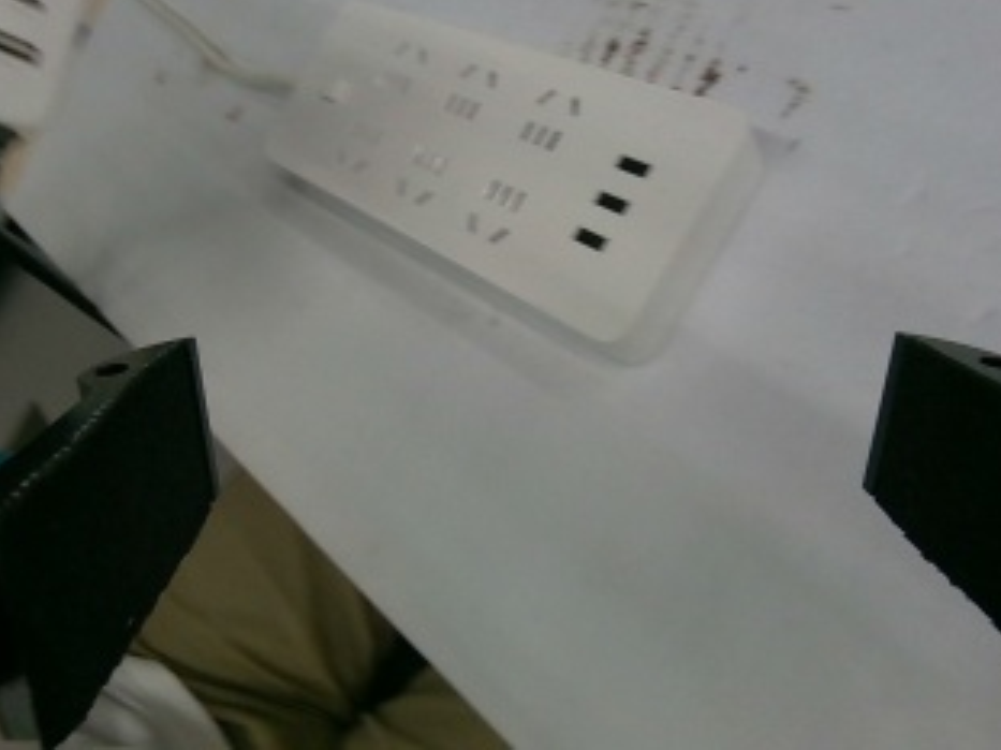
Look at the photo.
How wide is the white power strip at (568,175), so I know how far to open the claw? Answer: ~8.5 centimetres
